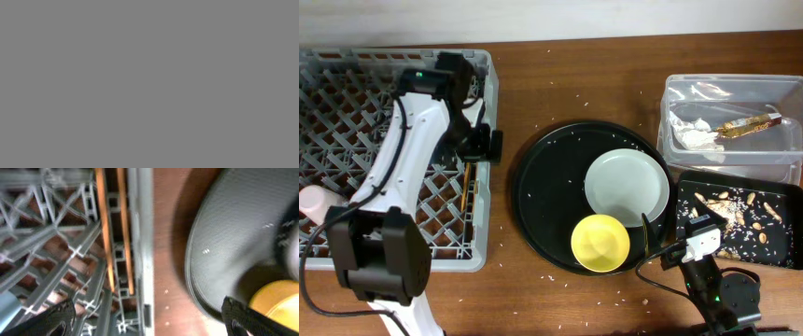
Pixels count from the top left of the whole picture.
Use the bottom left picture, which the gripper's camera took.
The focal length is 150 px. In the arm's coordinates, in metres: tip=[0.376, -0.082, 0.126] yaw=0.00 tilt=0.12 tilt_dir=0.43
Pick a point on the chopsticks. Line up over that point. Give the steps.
Chopsticks: at (105, 228)
Where the gripper would land: (144, 278)
Error right in the picture ≈ -0.042 m
Error up in the picture ≈ 0.021 m
Picture right, in the arm's axes = (cos(yaw), sin(yaw)) = (cos(0.00), sin(0.00)) = (1.000, 0.000)
Picture up, in the arm's axes = (-sin(yaw), cos(yaw)) = (0.000, 1.000)
Move = error right × picture right + error up × picture up = -0.042 × (1.000, 0.000) + 0.021 × (0.000, 1.000) = (-0.042, 0.021) m
New position = tip + move = (0.376, -0.082) + (-0.042, 0.021) = (0.334, -0.061) m
Distance to move = √((-0.042)² + 0.021²) = 0.047 m
Lined up before the move (within 0.02 m)? 0.047 ≥ 0.02, so no
